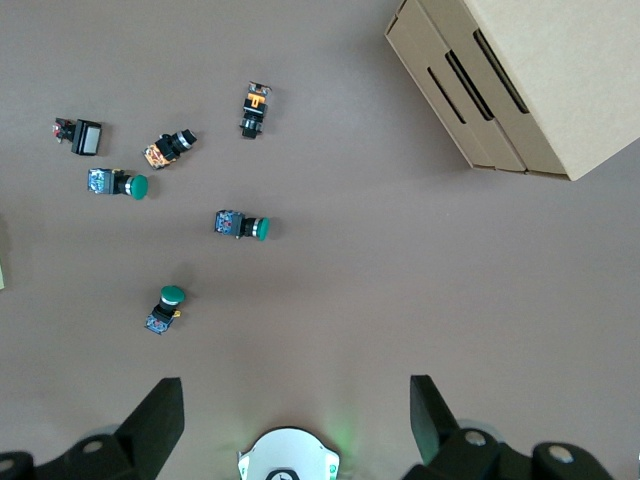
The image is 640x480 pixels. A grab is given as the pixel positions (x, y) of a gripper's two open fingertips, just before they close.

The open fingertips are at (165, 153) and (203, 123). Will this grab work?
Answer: No

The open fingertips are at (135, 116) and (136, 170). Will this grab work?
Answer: No

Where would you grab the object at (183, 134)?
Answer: [[161, 130], [185, 162]]

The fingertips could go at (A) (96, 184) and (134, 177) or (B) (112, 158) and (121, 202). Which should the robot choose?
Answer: B

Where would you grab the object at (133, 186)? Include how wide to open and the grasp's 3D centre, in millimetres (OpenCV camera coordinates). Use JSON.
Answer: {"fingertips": [[121, 199], [123, 164]], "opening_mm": 55, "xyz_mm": [-312, -92, 599]}

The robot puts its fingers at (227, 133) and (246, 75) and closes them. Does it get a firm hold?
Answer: No

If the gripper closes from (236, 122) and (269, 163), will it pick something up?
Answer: No

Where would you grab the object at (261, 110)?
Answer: [[239, 107], [272, 116]]

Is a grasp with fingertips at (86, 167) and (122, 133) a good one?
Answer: No

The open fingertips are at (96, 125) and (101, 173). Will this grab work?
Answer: No

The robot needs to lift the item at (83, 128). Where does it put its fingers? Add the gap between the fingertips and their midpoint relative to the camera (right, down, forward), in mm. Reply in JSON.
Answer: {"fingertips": [[74, 157], [109, 119]], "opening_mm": 81, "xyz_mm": [-350, -157, 583]}

